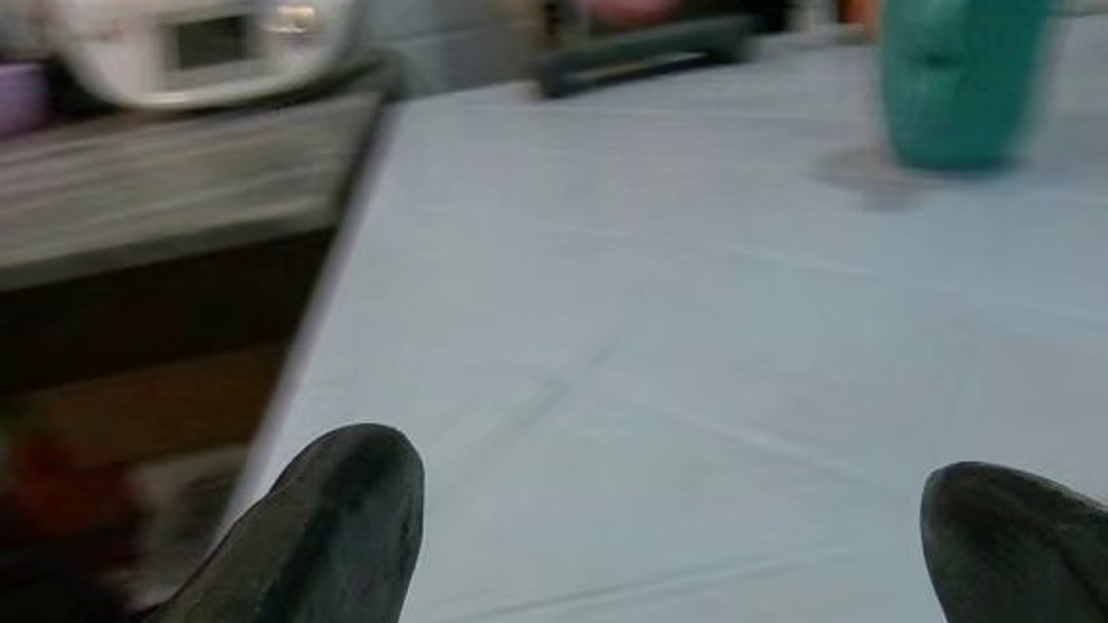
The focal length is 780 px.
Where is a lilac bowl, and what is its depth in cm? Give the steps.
Location: (24, 85)
Opposite edges: (24, 64), (24, 131)
Apparent span = 131 - 64 = 67 px
Real span ≈ 7.2 cm
Depth = focal length × real span / apparent span = 780 × 7.2 / 67 = 83.8 cm
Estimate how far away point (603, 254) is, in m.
0.337
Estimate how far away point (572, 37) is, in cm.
79.2
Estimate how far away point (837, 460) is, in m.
0.198
